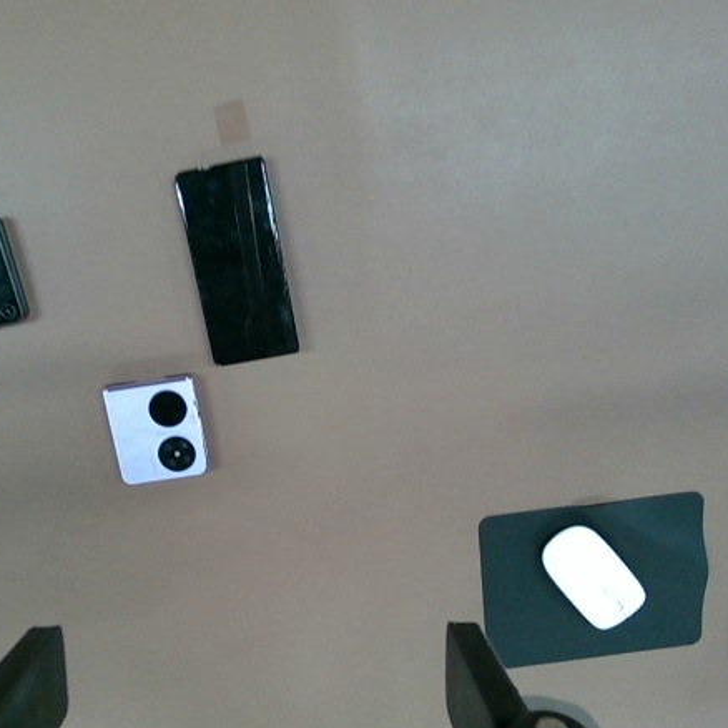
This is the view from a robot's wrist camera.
1. With x counting up from the image's left edge, would assigning the phone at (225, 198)'s x to the white mouse by mistake give an x that is too small or too large?
Too small.
2. Which side of the white mouse, left or right in the camera view, faces away from the phone?
Right.
